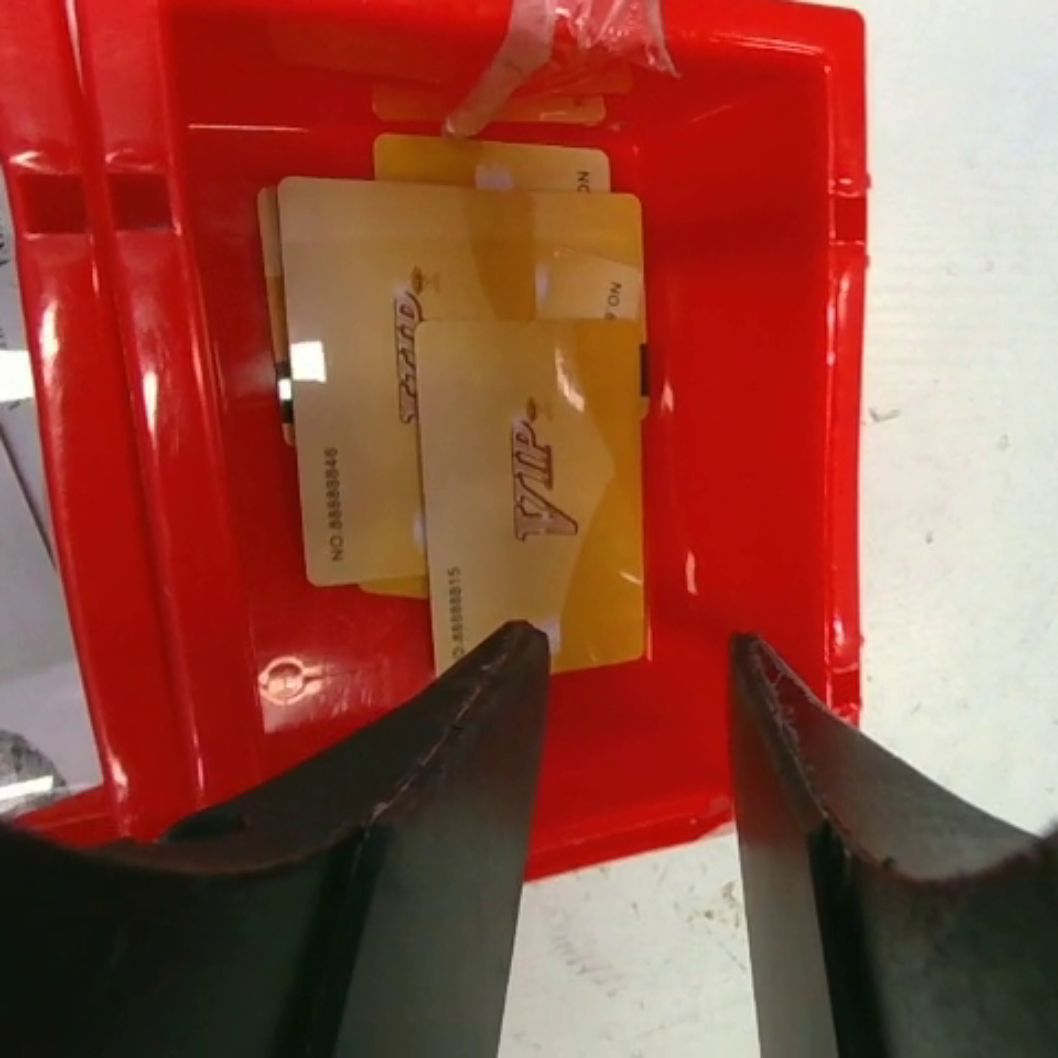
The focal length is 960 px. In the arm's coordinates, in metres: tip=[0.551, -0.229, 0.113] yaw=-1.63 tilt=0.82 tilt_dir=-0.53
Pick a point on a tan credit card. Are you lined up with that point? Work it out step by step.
Tan credit card: pixel (523, 384)
Where the gripper would land if lowered vertically: (492, 558)
Error right in the picture ≈ 0.008 m
Error up in the picture ≈ 0.041 m
Picture right, in the arm's axes = (cos(yaw), sin(yaw)) = (cos(-1.63), sin(-1.63)) = (-0.059, -0.998)
Picture up, in the arm's axes = (-sin(yaw), cos(yaw)) = (0.998, -0.059)
Move = error right × picture right + error up × picture up = 0.008 × (-0.059, -0.998) + 0.041 × (0.998, -0.059) = (0.040, -0.010) m
New position = tip + move = (0.551, -0.229) + (0.040, -0.010) = (0.591, -0.239) m
Length of the move = √(0.040² + (-0.010)²) = 0.041 m
Lined up (within 0.02 m)? 0.041 ≥ 0.02, so no
